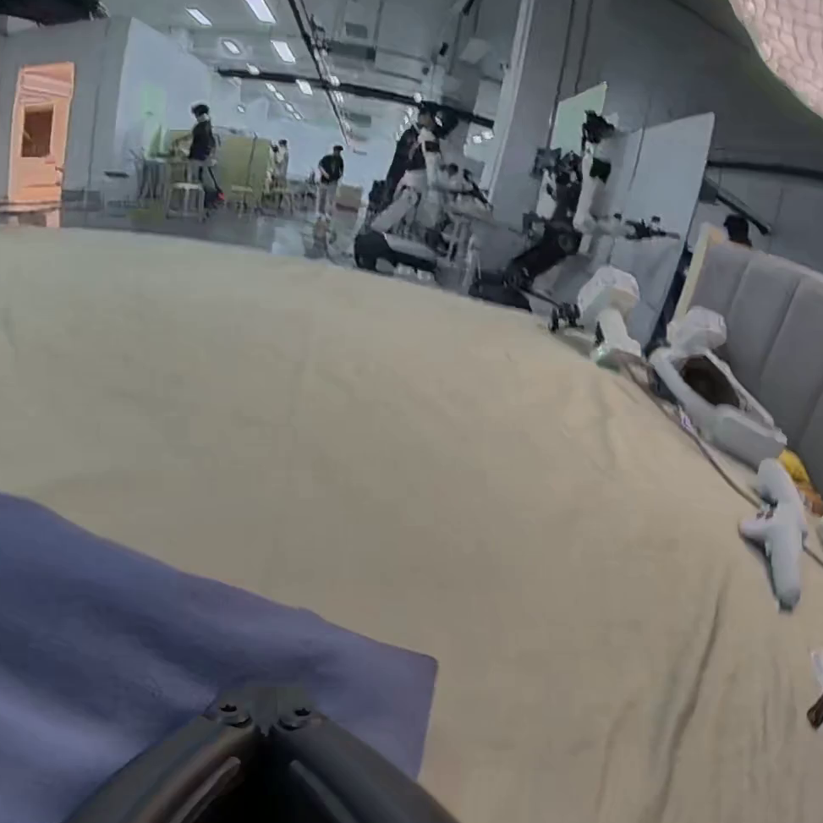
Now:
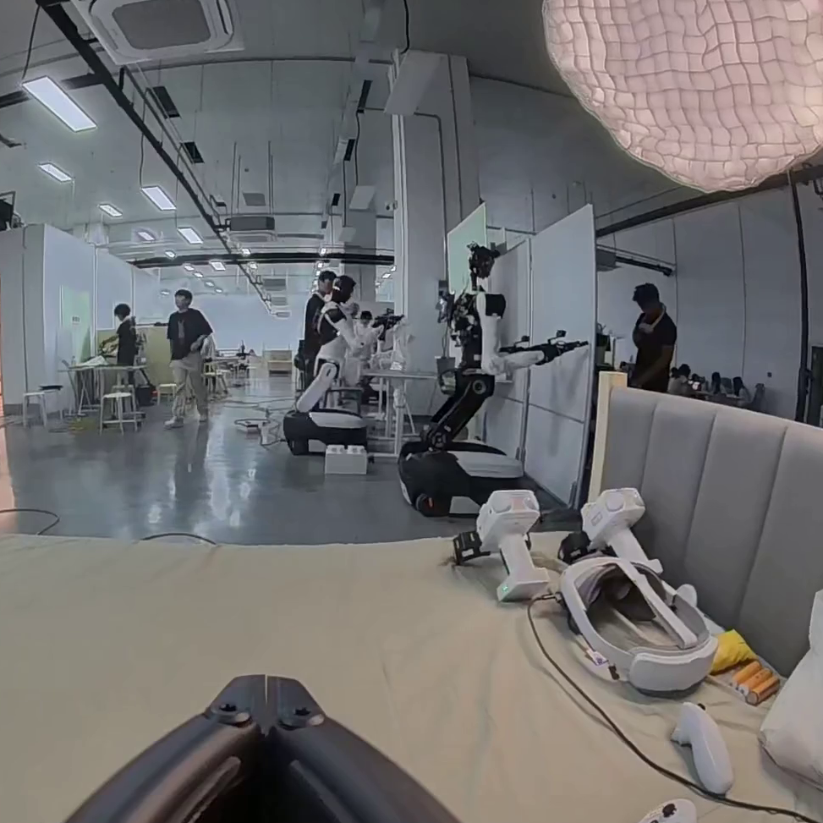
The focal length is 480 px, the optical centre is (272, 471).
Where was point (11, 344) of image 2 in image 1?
[79, 131]
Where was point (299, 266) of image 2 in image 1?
[389, 105]
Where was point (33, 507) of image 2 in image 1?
hidden
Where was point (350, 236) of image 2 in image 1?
[452, 87]
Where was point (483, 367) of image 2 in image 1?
[573, 223]
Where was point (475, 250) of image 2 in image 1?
[591, 117]
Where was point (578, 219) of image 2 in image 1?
[698, 122]
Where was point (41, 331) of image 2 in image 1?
[112, 120]
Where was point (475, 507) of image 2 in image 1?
hidden
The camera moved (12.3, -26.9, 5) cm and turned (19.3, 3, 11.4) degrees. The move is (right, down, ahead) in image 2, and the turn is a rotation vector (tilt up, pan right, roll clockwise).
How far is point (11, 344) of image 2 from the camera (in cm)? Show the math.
Match in image 1: (79, 131)
Lens distortion: too large to triangulate
Estimated depth ≈ 619.7 cm
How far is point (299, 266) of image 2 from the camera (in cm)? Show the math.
Match in image 1: (389, 105)
Lens distortion: too large to triangulate
Estimated depth ≈ 644.2 cm
